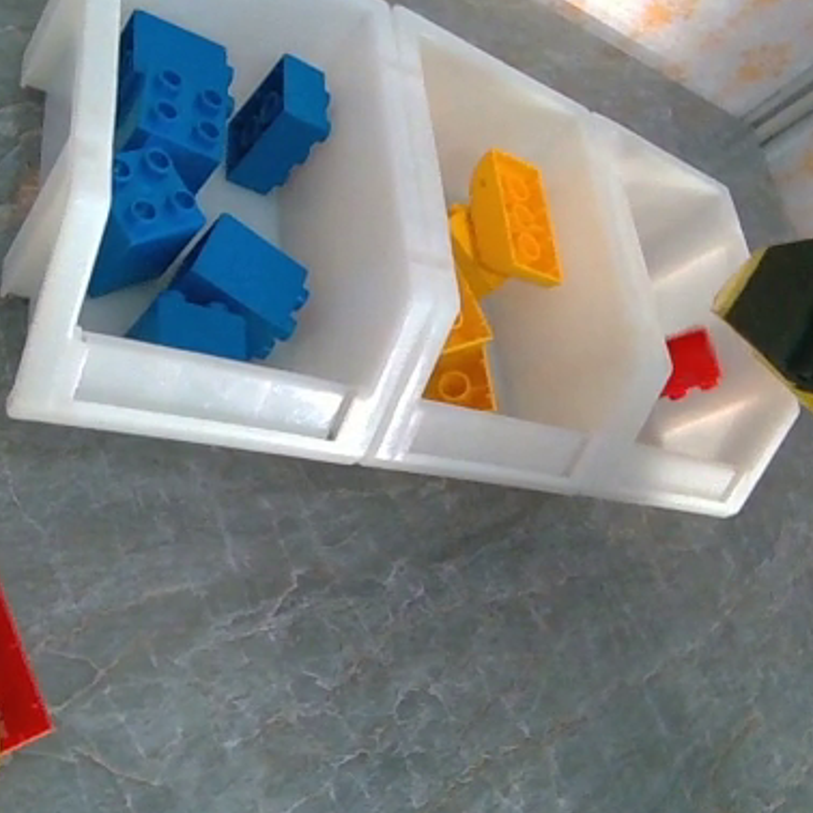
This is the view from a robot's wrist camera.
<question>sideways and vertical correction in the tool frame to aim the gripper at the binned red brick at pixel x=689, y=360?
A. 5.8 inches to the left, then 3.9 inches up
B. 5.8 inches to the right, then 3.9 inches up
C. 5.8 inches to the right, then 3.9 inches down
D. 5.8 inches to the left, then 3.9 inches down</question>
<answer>C</answer>
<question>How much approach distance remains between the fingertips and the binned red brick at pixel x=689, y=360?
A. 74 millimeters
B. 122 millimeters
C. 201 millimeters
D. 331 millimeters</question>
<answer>D</answer>
